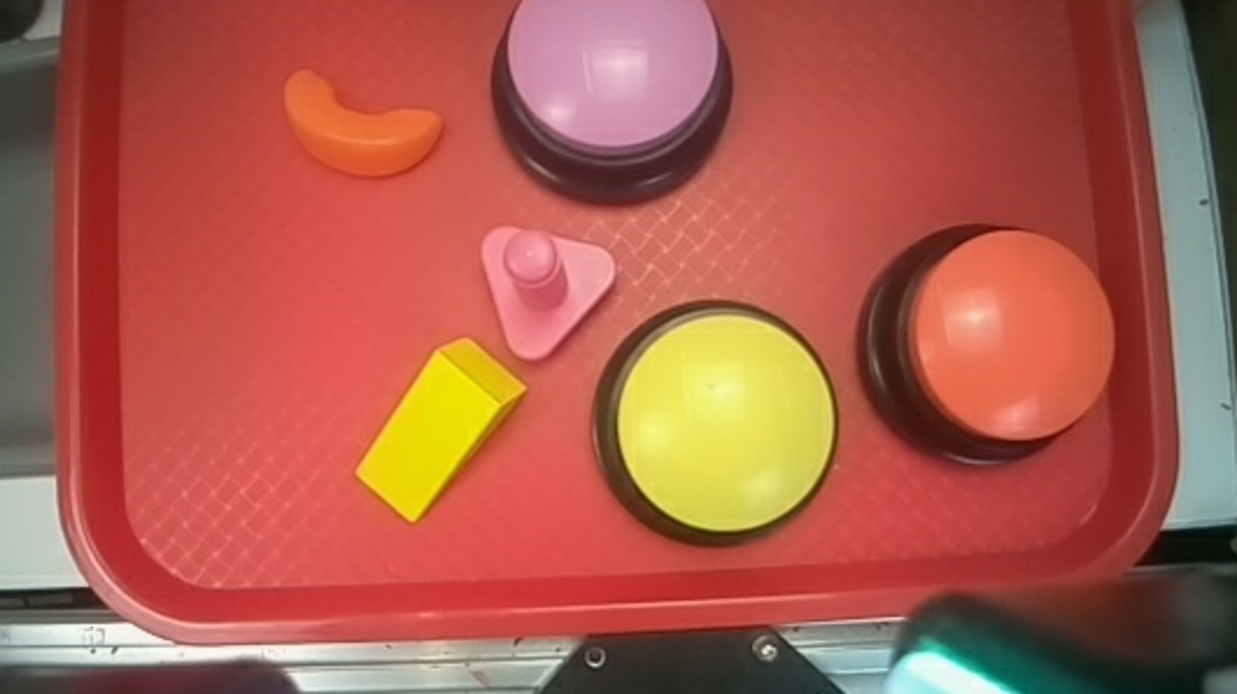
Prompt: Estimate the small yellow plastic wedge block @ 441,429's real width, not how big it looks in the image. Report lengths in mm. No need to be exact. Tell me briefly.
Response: 31 mm

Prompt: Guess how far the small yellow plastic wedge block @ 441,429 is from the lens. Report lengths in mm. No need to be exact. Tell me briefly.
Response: About 262 mm.

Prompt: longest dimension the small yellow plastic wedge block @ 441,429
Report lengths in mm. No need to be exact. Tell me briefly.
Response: That's around 63 mm.

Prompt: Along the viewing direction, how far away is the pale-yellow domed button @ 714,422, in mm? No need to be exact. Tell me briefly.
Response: It's 244 mm away.

